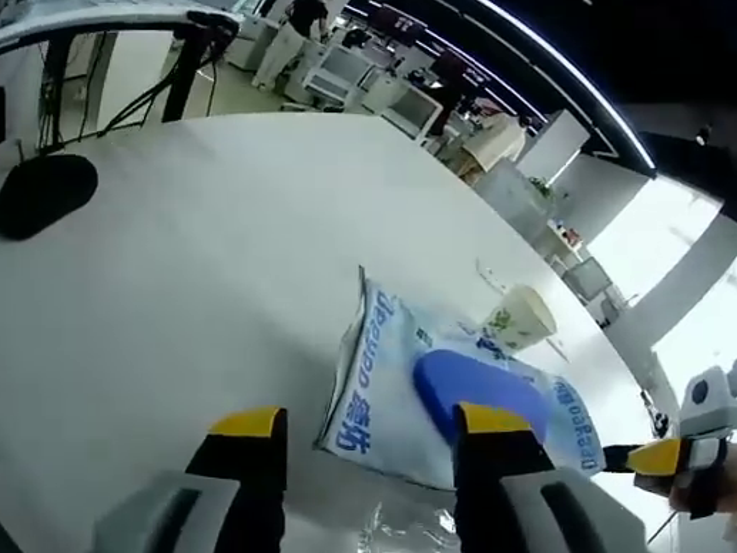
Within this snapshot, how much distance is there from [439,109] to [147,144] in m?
2.447

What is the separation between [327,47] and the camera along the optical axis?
2157mm

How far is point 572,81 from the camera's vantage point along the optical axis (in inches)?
124.65

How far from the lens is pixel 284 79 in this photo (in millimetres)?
2898

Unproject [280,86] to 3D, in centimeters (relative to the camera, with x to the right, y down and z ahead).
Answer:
(-105.0, -225.0, 294.4)

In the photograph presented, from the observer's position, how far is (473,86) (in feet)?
8.812

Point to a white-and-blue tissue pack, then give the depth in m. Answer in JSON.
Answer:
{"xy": [382, 394], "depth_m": 0.135}

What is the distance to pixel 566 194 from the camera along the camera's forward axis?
4974mm

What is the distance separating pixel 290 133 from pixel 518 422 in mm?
480

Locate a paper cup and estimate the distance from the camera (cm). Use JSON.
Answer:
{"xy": [518, 321], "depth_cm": 28.9}

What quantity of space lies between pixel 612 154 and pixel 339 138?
20.302ft

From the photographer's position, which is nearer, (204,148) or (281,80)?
(204,148)

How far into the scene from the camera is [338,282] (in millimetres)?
269

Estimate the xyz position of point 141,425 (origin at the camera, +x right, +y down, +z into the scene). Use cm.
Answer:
(-11.5, 7.5, 10.6)

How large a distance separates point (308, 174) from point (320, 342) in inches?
9.67

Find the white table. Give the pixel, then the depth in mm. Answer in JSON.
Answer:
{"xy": [161, 294], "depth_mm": 160}

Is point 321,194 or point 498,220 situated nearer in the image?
point 321,194

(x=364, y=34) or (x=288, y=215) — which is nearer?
(x=288, y=215)

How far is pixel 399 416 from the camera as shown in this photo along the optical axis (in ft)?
0.426

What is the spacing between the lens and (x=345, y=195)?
1.277 feet

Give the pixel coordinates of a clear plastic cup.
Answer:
[404, 536]
